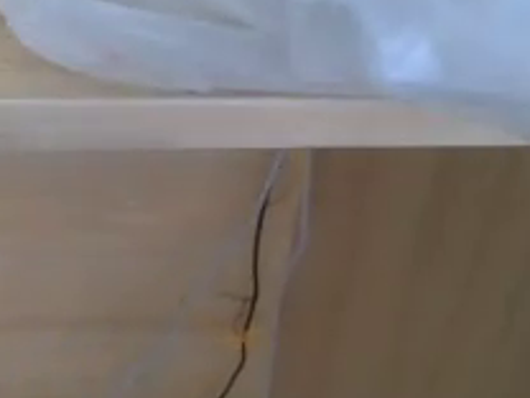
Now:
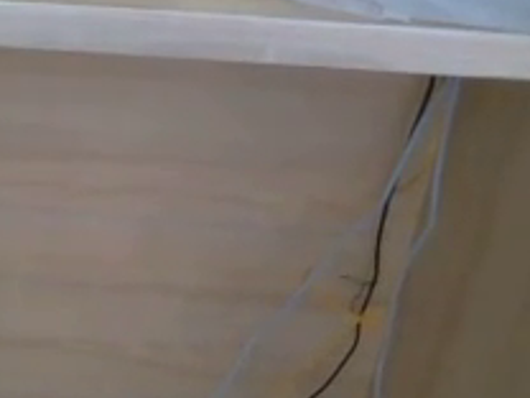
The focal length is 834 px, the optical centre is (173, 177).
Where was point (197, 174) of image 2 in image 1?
[59, 205]
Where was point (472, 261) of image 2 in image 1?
[346, 277]
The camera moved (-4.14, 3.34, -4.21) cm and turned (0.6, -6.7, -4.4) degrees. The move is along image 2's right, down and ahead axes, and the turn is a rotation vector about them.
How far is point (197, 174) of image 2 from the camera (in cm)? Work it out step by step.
Same point in image 1: (59, 205)
Lens distortion: small
Without the rotation = (59, 205) rotated by (-0.6, 6.7, 4.4) degrees = (155, 208)
Disparity in x = 155 − 197 = -42 px
Pixels from centre = 155 − 173 = -18 px
Depth = (focal length × move right − pixels from centre × move ahead) ÷ disparity = (834 × (-4.14) − (-18) × (-4.21)) ÷ (-42) = (-3452.76 − 75.78) ÷ (-42) = -3528.54 ÷ (-42) = 84.0 cm
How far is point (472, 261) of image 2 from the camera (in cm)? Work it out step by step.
Same point in image 1: (346, 277)
Lens distortion: small
Without the rotation = (346, 277) rotated by (-0.6, 6.7, 4.4) degrees = (442, 306)
Disparity in y = 306 − 261 = 45 px
Pixels from centre = 306 − 177 = 129 px
Depth = (focal length × move down − pixels from centre × move ahead) ÷ disparity = (834 × 3.34 − 129 × (-4.21)) ÷ 45 = (2785.56 − (-543.09)) ÷ 45 = 3328.65 ÷ 45 = 74.0 cm
